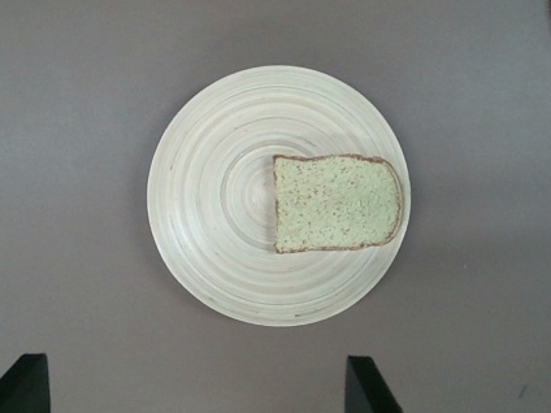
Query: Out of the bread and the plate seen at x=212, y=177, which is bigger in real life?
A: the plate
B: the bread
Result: A
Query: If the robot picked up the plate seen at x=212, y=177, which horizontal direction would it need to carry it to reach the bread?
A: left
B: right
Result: B
